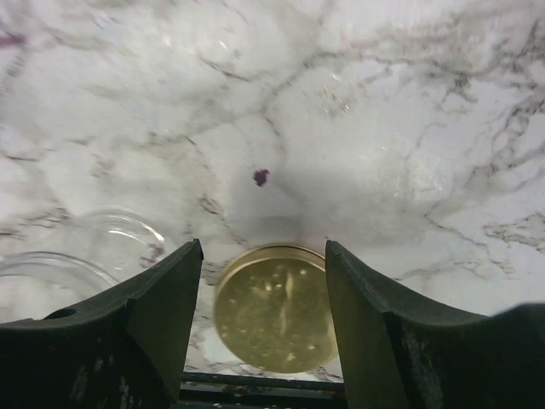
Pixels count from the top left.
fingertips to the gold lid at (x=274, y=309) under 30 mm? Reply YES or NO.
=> NO
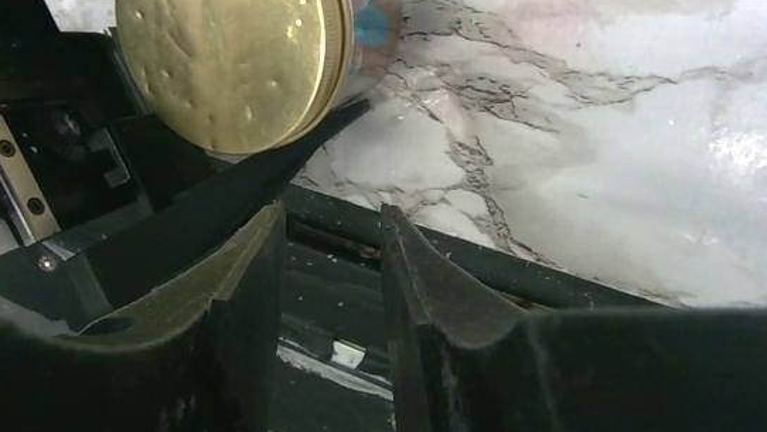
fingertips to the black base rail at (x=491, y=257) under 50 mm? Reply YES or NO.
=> NO
